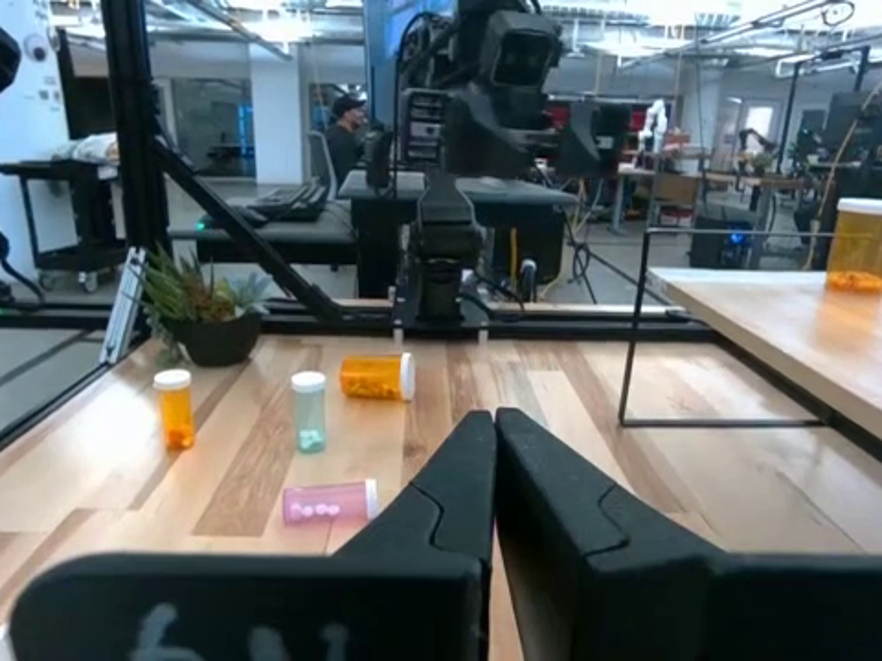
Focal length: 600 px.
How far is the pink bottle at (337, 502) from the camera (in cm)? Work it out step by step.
Physical size: about 6.5 cm
Opposite edges: (284, 508), (375, 499)
Size in the image = sqrt((375 - 284)^2 + (508 - 499)^2) = 91 px
Distance = focal length * physical size / size in the image = 600 * 6.5 / 91 = 42.9 cm
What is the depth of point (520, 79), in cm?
45.2
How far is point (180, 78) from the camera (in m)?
3.686
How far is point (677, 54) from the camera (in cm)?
400.0
